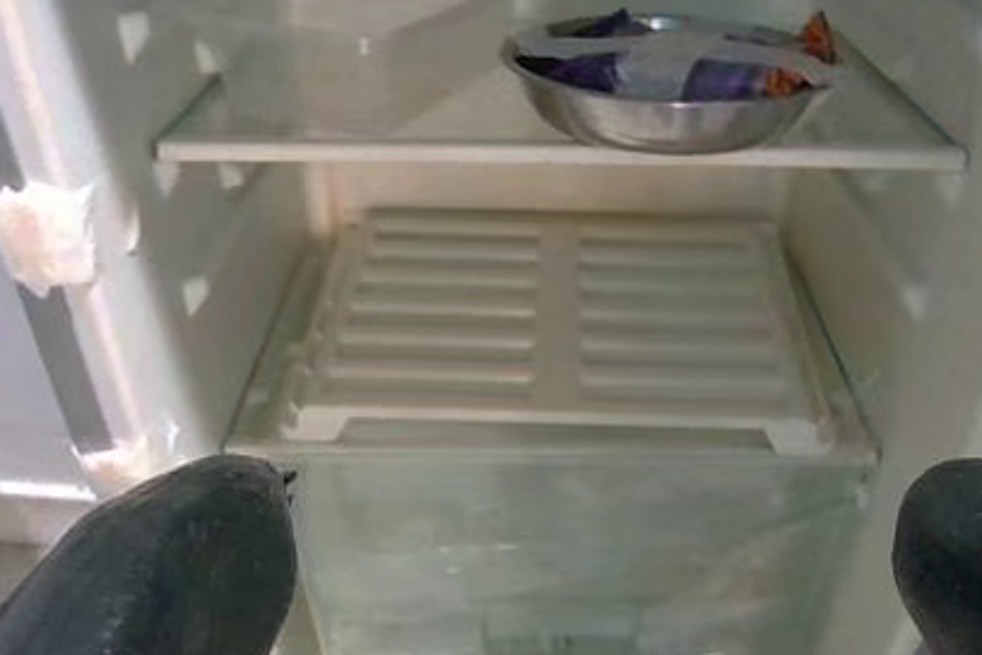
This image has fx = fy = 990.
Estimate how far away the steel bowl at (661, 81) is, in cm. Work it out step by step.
Physical size ≈ 14.0 cm
Edges: (517, 78), (833, 86)
Apparent size = √((833 − 517)² + (86 − 78)²) = 316 px
Depth = focal length × physical size ÷ apparent size = 990 × 14.0 ÷ 316 = 43.9 cm
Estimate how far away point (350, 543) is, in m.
0.612
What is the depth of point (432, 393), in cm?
56.3
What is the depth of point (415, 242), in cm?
70.2
